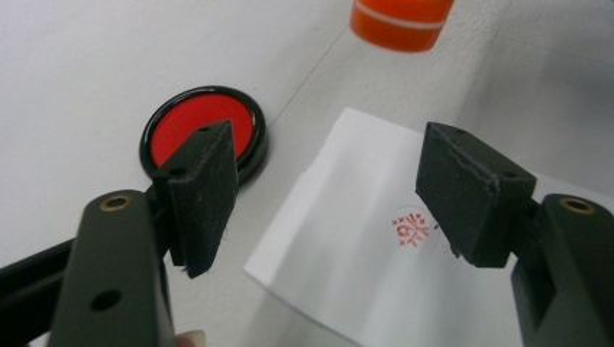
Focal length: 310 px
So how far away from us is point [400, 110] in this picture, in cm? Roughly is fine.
18 cm
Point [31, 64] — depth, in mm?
226 mm
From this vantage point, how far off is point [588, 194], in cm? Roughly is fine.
15 cm
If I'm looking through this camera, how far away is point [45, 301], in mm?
62 mm
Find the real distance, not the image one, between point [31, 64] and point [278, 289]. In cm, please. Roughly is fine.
25 cm
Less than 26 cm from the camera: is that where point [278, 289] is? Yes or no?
yes
